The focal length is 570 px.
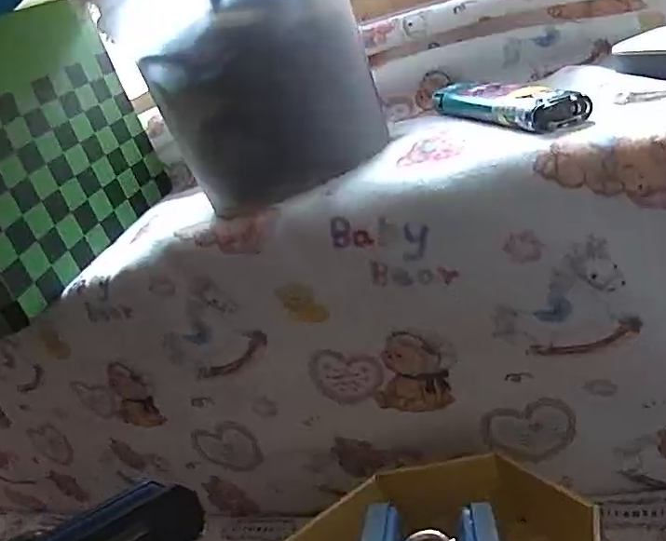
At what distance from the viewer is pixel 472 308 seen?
17.4 cm

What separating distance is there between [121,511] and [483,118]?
0.173 m

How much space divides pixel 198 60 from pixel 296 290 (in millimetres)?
86

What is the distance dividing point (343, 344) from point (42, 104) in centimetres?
18.4

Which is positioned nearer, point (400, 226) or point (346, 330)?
point (400, 226)

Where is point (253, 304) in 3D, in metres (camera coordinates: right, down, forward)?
(-0.029, 0.012, 0.204)

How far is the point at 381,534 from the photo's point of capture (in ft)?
0.329

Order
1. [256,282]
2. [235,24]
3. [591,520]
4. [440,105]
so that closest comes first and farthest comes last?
[591,520] → [235,24] → [256,282] → [440,105]

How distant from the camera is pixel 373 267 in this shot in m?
0.178

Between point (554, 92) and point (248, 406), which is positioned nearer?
point (554, 92)

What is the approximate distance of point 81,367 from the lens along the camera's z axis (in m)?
0.250

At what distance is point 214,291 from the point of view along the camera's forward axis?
8.17 inches

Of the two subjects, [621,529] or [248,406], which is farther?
[248,406]

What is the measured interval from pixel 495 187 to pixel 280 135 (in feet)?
0.254

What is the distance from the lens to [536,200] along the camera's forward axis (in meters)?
0.150

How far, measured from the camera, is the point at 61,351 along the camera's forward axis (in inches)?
9.76

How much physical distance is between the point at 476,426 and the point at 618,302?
78 millimetres

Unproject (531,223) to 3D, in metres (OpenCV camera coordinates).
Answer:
(0.055, -0.014, 0.153)

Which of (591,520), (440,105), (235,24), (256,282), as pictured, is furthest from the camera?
(440,105)

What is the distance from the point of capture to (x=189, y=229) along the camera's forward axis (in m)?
0.211

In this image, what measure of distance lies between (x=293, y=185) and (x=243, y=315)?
5.1 centimetres

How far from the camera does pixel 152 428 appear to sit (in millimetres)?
258

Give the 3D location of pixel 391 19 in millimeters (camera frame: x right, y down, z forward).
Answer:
(23, -121, 255)
